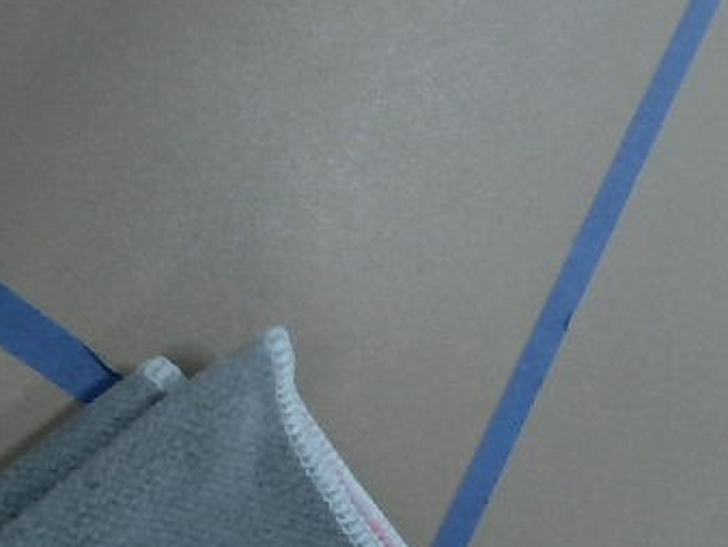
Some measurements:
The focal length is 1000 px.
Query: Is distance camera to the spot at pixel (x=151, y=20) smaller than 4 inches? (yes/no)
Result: no
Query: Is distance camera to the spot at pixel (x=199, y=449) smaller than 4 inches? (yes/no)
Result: no
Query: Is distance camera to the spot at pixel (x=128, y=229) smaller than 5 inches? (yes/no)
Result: no
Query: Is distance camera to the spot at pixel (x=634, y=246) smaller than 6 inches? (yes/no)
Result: no
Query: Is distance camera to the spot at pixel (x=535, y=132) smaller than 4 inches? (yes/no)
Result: no
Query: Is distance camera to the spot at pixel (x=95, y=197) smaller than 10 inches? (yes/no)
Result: yes
